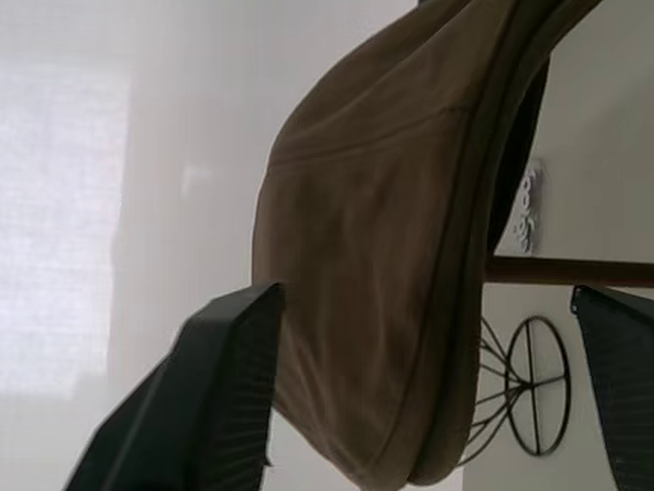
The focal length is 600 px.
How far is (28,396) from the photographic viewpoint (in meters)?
0.699

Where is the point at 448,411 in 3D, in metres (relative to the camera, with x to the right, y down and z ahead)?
(0.028, 0.038, 0.134)

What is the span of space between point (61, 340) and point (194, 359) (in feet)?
2.292

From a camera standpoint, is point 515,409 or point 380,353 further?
point 515,409

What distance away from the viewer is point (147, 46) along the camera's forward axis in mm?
696

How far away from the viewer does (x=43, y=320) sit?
0.696 m

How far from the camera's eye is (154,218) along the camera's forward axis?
706 millimetres

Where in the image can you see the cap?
(402, 209)

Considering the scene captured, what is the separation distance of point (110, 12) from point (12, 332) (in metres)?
0.376

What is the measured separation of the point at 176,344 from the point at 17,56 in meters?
0.715

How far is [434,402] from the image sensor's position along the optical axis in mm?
133

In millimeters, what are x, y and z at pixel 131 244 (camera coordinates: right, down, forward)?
(-224, 0, 704)

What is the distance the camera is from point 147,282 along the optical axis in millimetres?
709

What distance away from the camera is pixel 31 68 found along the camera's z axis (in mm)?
679

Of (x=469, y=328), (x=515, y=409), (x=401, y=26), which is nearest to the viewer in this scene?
(x=469, y=328)

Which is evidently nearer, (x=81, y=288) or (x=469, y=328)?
(x=469, y=328)

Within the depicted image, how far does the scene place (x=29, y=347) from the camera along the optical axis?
0.696 m

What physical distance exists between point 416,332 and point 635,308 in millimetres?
58
